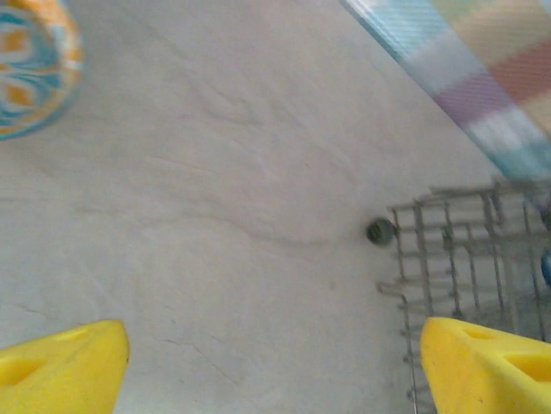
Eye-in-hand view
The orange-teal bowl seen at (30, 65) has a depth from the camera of 24 cm.
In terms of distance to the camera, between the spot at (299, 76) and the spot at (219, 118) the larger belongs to the spot at (299, 76).
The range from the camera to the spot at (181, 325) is 30 cm.
